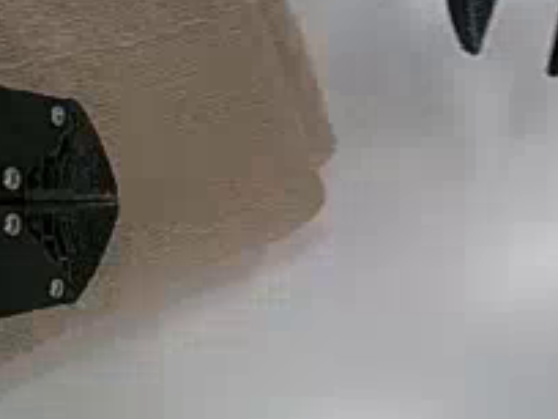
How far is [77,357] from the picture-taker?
0.253 meters

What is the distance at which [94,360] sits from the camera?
0.257 meters

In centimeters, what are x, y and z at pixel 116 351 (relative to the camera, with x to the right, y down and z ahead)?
(-7.0, 6.2, 26.3)

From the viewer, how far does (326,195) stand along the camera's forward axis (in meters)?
0.357

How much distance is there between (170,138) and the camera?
0.933 ft

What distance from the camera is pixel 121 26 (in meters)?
0.279

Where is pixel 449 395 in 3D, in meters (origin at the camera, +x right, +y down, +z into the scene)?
(0.115, 0.125, 0.393)

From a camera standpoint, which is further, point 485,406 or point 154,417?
point 485,406

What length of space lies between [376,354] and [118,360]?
0.528 ft

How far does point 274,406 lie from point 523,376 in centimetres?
24.2

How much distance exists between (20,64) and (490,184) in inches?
14.15

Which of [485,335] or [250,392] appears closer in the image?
[250,392]

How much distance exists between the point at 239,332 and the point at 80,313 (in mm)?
81

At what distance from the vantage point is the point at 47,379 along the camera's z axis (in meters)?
0.244

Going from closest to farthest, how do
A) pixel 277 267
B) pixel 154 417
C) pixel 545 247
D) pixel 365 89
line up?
1. pixel 154 417
2. pixel 277 267
3. pixel 365 89
4. pixel 545 247

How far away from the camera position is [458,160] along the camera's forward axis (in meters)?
0.450

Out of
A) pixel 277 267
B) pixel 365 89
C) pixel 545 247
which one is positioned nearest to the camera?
pixel 277 267

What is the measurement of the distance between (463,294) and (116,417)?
0.263 m

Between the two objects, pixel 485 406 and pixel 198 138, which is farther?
pixel 485 406

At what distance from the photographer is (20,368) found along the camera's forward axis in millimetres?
239

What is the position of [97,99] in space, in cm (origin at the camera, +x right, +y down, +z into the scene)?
(-8.0, -4.9, 26.7)

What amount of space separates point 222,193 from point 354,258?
0.106 metres

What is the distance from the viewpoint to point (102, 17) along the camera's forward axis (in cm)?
27.4
